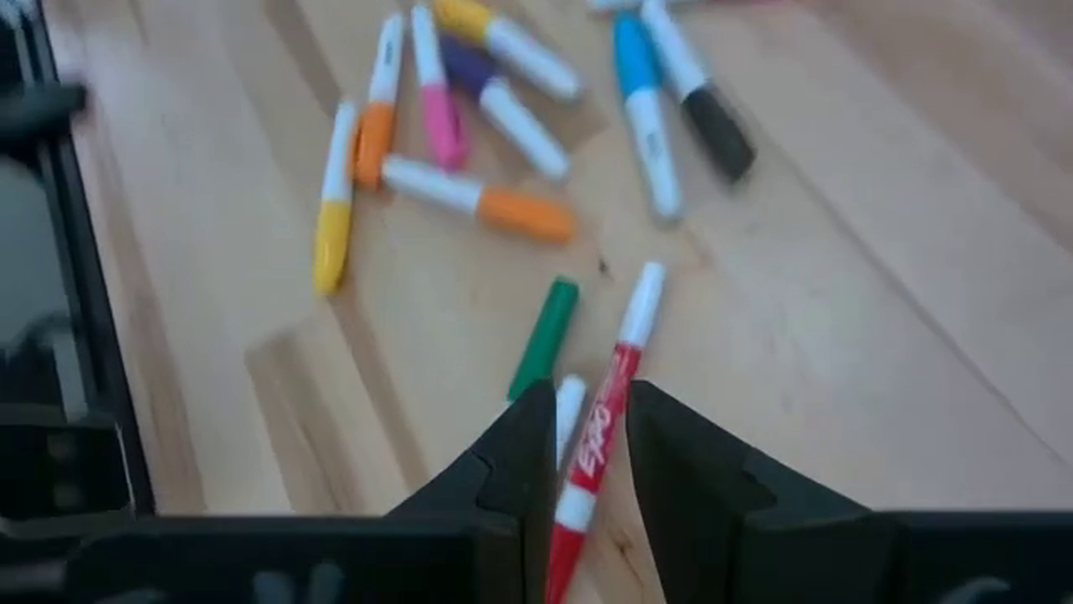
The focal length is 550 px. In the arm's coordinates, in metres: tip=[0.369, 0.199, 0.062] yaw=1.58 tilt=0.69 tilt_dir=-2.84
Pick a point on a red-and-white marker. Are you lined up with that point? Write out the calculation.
Red-and-white marker: pixel (599, 425)
Spot straight below the gripper: (623, 426)
Gap right in the picture ≈ -0.007 m
Gap up in the picture ≈ -0.001 m
Picture right, in the arm's axes = (cos(yaw), sin(yaw)) = (cos(1.58), sin(1.58)) = (-0.009, 1.000)
Picture up, in the arm's axes = (-sin(yaw), cos(yaw)) = (-1.000, -0.009)
Move = gap right * picture right + gap up * picture up = -0.007 * (-0.009, 1.000) + (-0.001) * (-1.000, -0.009) = (0.001, -0.007) m
New position = tip + move = (0.369, 0.199) + (0.001, -0.007) = (0.370, 0.192) m
Distance to move = sqrt(0.001^2 + (-0.007)^2) = 0.007 m
Lined up (within 0.02 m)? 0.007 < 0.02, so yes
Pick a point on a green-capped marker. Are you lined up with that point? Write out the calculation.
Green-capped marker: pixel (544, 341)
Spot straight below the gripper: (623, 426)
Gap right in the picture ≈ -0.025 m
Gap up in the picture ≈ 0.028 m
Picture right, in the arm's axes = (cos(yaw), sin(yaw)) = (cos(1.58), sin(1.58)) = (-0.009, 1.000)
Picture up, in the arm's axes = (-sin(yaw), cos(yaw)) = (-1.000, -0.009)
Move = gap right * picture right + gap up * picture up = -0.025 * (-0.009, 1.000) + 0.028 * (-1.000, -0.009) = (-0.028, -0.025) m
New position = tip + move = (0.369, 0.199) + (-0.028, -0.025) = (0.341, 0.174) m
Distance to move = sqrt((-0.028)^2 + (-0.025)^2) = 0.038 m
Lined up (within 0.02 m)? 0.038 >= 0.02, so no
